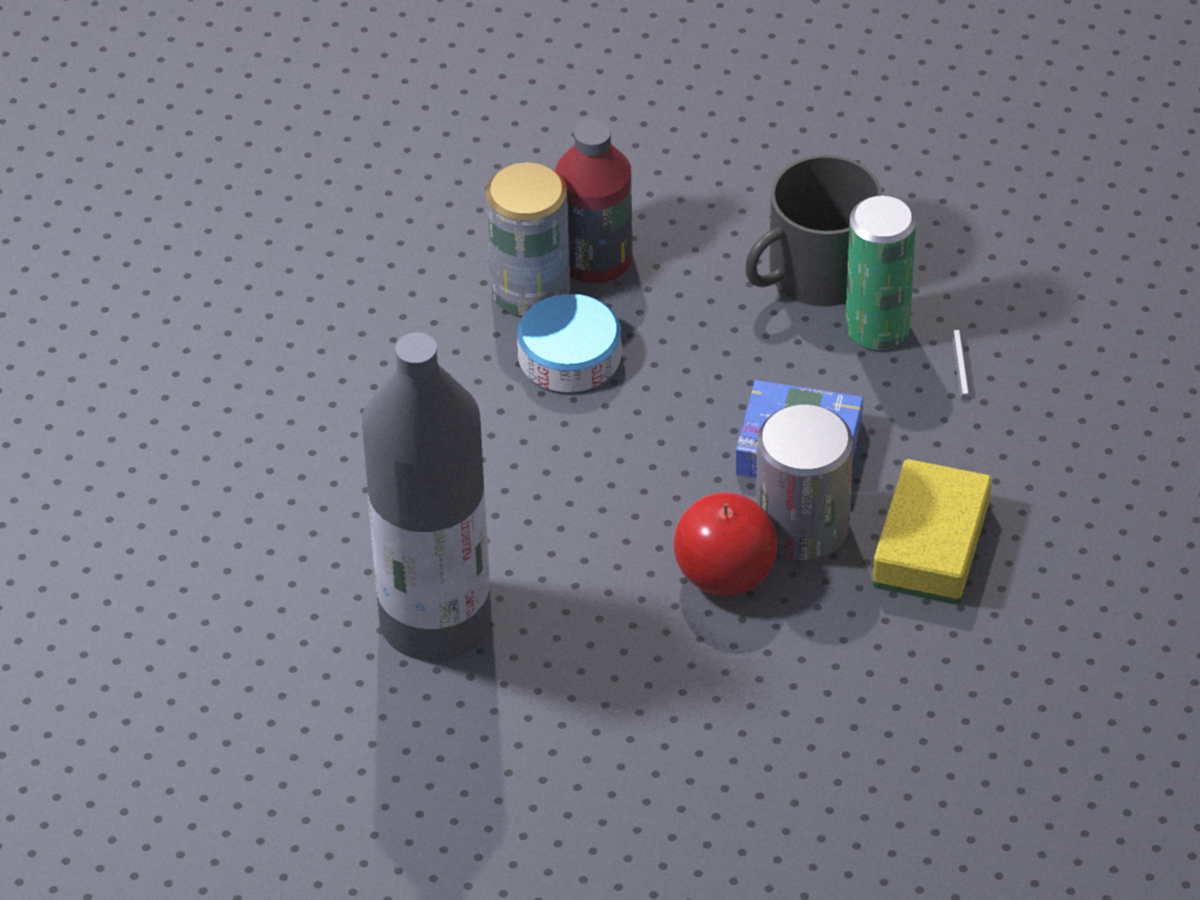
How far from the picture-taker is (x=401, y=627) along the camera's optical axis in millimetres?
3291

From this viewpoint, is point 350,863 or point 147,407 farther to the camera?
point 147,407

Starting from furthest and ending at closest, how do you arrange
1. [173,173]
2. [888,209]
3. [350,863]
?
[173,173] > [888,209] > [350,863]

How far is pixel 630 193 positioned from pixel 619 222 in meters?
0.026

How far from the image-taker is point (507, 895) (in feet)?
10.380

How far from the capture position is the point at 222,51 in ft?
12.361

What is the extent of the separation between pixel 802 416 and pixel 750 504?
0.080m

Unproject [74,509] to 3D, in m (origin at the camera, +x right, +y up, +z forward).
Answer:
(-0.420, -0.048, 3.419)

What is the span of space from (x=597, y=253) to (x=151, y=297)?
1.231ft

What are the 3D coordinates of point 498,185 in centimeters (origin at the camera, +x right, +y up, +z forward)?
(-8.3, 21.5, 348.0)

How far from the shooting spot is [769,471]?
3306 millimetres

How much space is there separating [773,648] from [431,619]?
10.55 inches

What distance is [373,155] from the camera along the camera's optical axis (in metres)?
3.679

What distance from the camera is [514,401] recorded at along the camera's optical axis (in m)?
3.488

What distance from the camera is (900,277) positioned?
3.455 meters

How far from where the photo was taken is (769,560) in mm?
3317

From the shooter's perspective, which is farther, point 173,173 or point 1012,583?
point 173,173
